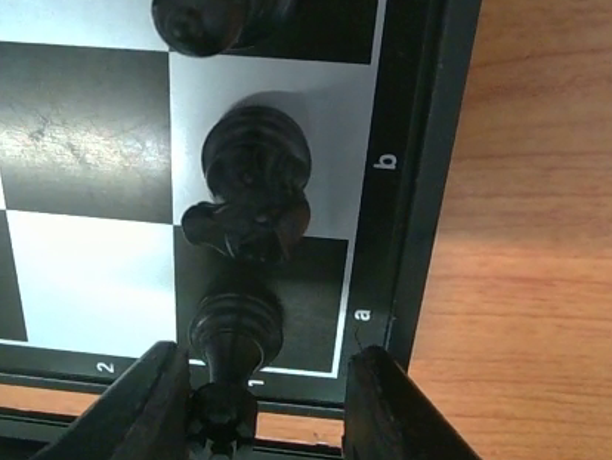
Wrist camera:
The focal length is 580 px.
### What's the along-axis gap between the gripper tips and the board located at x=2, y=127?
2.1 centimetres

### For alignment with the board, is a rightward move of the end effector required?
No

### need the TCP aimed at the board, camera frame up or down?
Up

